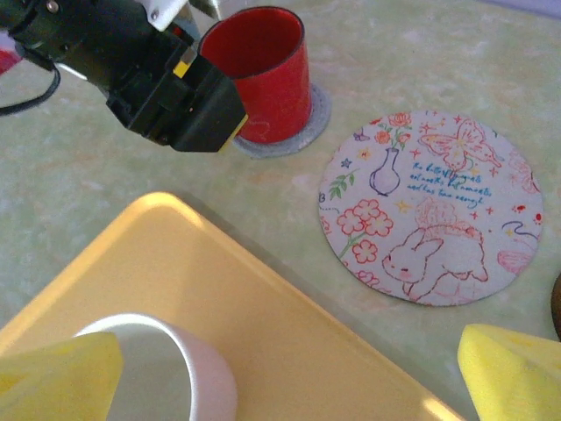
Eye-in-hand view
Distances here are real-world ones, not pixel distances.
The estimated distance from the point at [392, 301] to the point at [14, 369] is 0.225 metres.
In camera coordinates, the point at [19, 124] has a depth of 0.424 metres.
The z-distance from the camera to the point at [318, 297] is 0.259 metres.
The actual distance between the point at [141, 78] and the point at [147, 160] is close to 0.165 metres.
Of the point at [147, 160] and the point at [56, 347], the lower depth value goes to the point at [56, 347].
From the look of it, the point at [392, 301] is 0.248 metres from the camera.
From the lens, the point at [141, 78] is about 0.203 metres away.
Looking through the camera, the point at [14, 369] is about 0.071 metres away.
